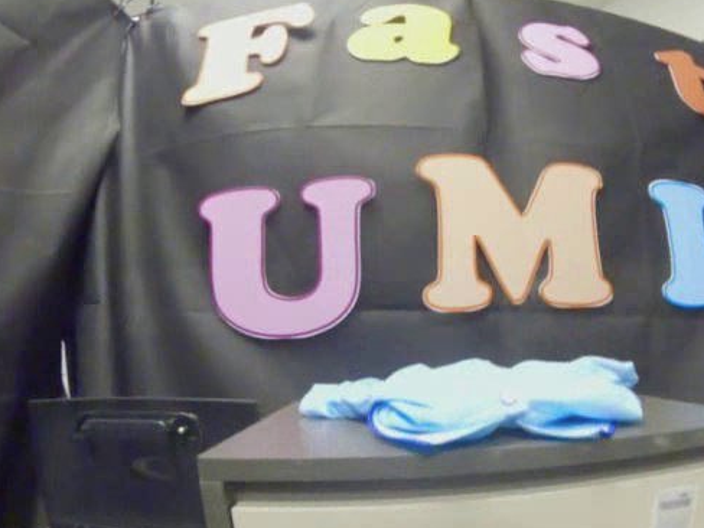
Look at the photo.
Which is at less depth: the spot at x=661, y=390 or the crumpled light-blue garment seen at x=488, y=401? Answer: The crumpled light-blue garment seen at x=488, y=401
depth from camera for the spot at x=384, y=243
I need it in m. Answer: 0.775 meters
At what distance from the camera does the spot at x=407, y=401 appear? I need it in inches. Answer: 10.5 inches
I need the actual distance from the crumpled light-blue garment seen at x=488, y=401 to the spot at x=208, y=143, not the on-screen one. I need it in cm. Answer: 76.5 centimeters
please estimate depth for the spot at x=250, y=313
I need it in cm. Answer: 77.3 centimeters
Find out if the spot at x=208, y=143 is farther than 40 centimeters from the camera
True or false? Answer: True
